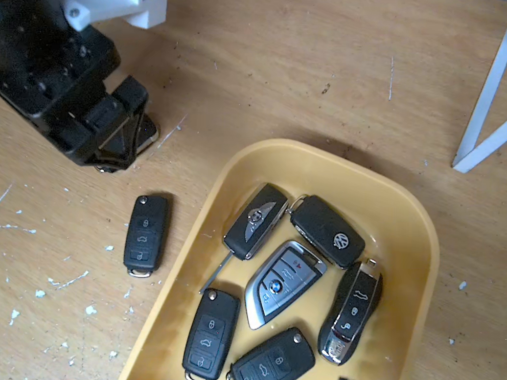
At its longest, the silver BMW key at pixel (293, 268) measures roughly 3in.
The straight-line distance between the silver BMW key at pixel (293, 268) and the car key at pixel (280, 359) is 3in.
